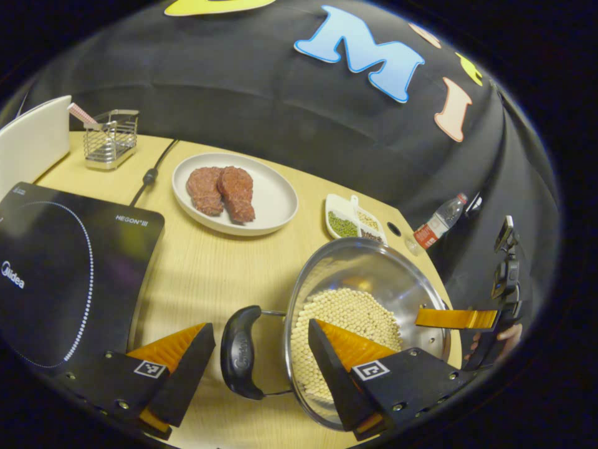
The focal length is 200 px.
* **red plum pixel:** Not in view
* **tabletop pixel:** (213, 274)
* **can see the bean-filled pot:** Yes
